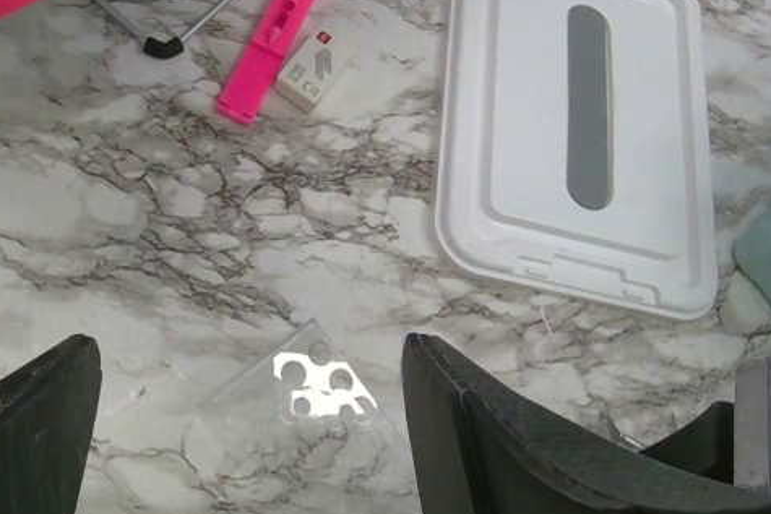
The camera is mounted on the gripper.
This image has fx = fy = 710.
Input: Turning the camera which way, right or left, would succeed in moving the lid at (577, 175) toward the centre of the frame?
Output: right
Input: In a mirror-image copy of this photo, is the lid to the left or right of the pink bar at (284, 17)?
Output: left
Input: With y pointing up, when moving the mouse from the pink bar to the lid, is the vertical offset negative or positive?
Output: negative
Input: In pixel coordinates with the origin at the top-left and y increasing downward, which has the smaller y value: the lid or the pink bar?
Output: the pink bar
